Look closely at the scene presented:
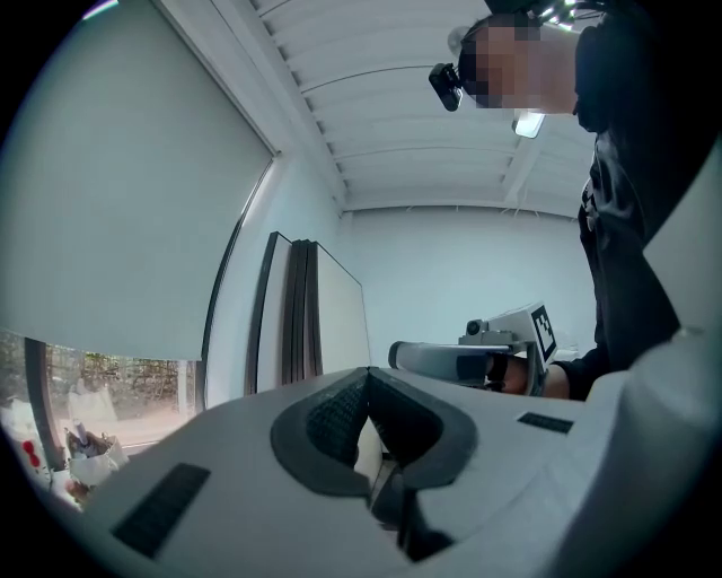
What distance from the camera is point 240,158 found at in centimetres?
85.9

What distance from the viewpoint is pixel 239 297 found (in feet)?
2.621

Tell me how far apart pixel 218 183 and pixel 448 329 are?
82.71 inches

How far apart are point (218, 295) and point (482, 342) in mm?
1226

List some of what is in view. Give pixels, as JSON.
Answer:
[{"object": "blind", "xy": [125, 203]}]

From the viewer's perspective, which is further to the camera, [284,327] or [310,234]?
[310,234]

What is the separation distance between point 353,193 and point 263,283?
1.676m

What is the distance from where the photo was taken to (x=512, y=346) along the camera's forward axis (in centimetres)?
12.1

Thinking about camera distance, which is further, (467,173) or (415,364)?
(467,173)

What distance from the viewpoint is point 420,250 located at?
1.759m

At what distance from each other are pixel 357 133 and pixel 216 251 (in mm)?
1488

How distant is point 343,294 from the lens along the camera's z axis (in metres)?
1.256

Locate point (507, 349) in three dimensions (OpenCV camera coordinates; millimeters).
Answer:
(126, 54, 118)

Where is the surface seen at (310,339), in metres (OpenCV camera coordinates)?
(-0.260, 0.258, 0.818)

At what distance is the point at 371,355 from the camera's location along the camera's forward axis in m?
1.564

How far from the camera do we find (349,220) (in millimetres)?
2064

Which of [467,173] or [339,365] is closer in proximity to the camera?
[339,365]

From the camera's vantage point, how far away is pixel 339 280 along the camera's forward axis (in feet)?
3.995
